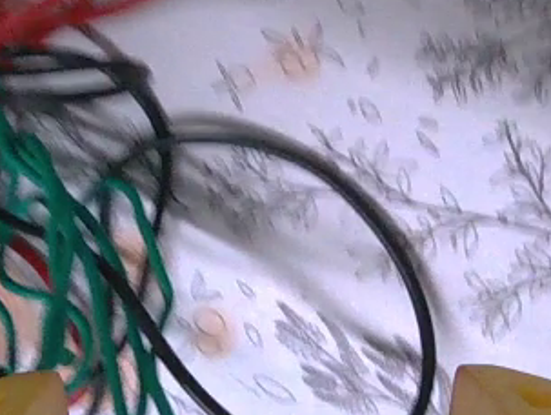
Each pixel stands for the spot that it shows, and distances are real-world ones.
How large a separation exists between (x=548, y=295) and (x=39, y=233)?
4.84 inches

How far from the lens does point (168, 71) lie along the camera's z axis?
0.169 metres

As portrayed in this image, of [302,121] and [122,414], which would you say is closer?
[302,121]

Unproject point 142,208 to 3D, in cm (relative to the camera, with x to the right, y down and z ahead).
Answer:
(-3.4, 0.0, 18.1)

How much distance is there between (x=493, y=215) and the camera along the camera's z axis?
153 mm

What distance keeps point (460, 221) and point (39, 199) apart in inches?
4.10

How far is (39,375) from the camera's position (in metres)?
0.088

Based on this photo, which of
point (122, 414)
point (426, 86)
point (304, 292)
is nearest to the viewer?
point (426, 86)

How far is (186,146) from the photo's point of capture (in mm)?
173

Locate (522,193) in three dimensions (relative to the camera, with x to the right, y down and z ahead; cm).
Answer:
(5.1, -0.3, 14.9)

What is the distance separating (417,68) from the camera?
149 millimetres

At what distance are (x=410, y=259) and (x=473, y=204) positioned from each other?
19mm

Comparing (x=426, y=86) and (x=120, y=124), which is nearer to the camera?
(x=426, y=86)

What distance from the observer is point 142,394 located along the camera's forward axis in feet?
0.642

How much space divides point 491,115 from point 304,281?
0.058 metres

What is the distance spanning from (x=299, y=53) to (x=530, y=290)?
0.233 ft

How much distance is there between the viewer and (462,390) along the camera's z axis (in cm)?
9.2

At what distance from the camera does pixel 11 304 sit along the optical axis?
209 mm

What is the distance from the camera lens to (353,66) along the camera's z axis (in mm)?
153

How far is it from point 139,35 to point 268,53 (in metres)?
0.034

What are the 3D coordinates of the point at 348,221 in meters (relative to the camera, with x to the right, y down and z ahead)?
(0.016, 0.003, 0.164)

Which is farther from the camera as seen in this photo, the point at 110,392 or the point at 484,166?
the point at 110,392

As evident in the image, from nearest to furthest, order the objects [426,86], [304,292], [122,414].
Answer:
[426,86] < [304,292] < [122,414]
